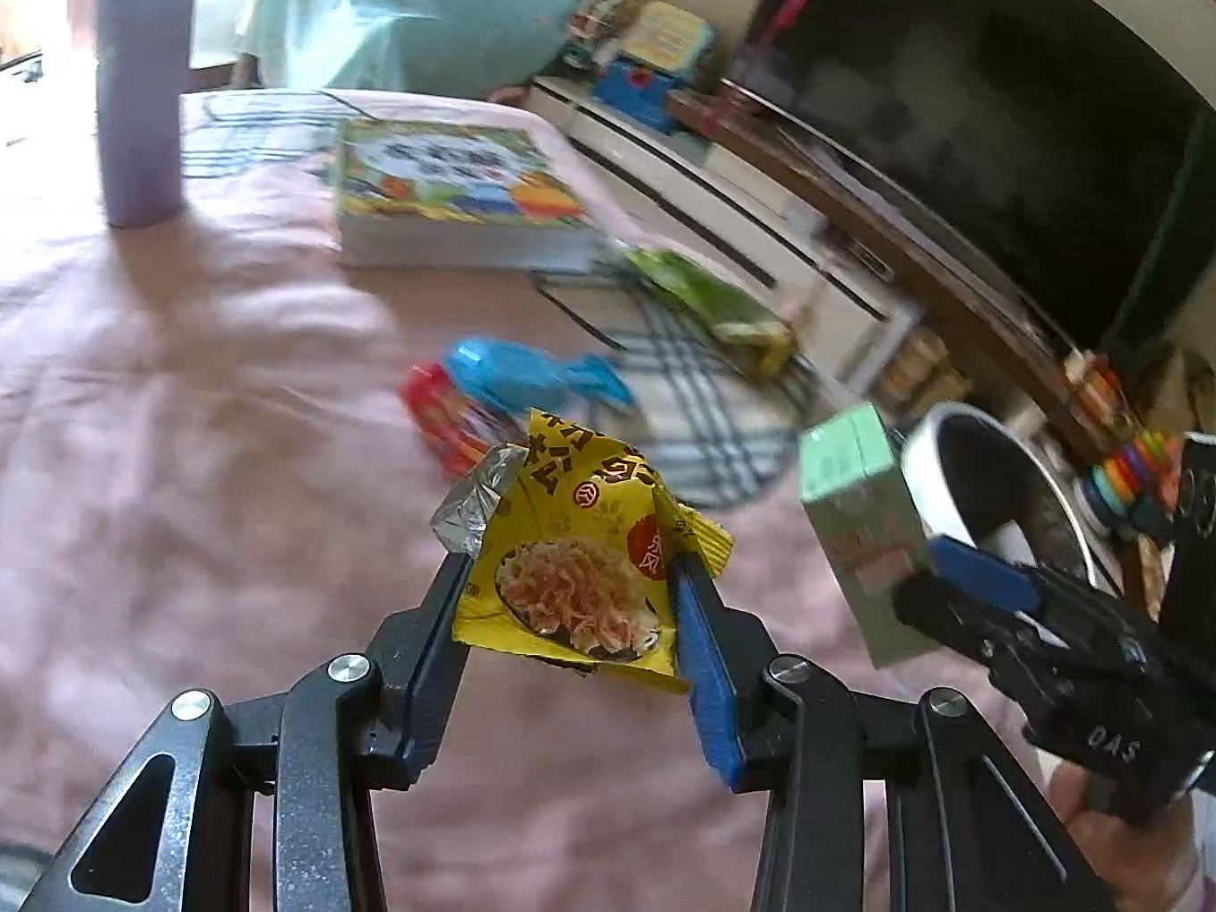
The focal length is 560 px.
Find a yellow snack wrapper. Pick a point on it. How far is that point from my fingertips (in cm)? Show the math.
Where the fingertips would meet: pixel (566, 570), depth ≈ 13.1 cm
Yellow snack wrapper: pixel (585, 554), depth ≈ 10.5 cm
Forward = object depth − fingertip depth = 10.5 − 13.1 = -2.6 cm
Right of the fingertips ≈ 0.4 cm
Down from the fingertips ≈ -1.0 cm
Total distance = √(forward² + right² + down²) = √((-2.6)² + 0.4² + (-1.0)²) = 2.8 cm
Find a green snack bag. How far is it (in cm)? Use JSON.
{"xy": [710, 304], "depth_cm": 31.6}
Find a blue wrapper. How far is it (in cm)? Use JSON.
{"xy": [522, 375], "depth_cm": 20.4}
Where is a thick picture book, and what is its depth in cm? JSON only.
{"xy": [451, 196], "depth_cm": 29.9}
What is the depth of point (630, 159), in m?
1.26
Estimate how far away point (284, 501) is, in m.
0.18
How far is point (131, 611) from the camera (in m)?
0.13
